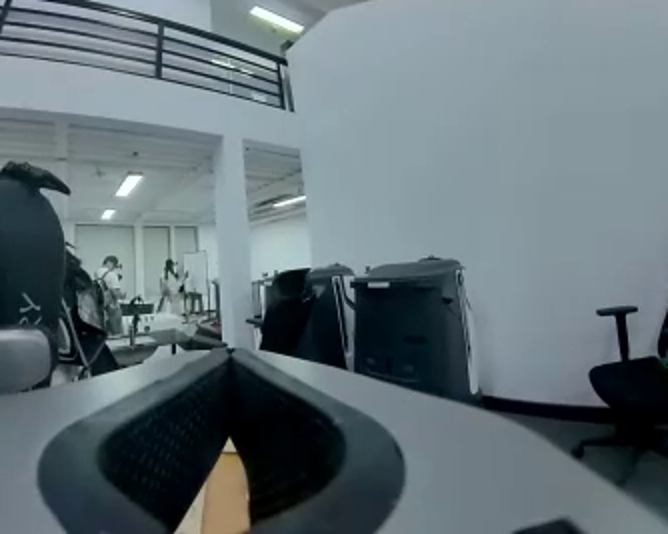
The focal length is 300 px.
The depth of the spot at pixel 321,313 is 2.15m.
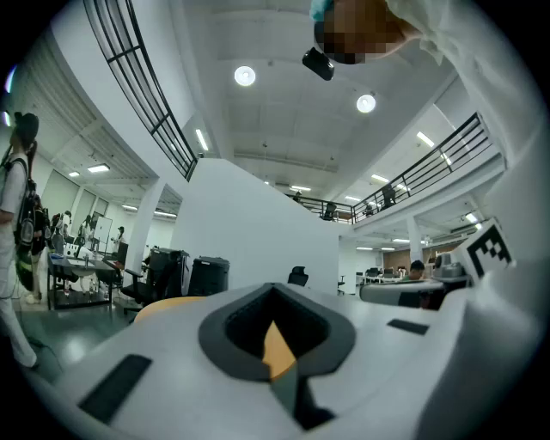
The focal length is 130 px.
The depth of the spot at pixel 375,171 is 5.25m.
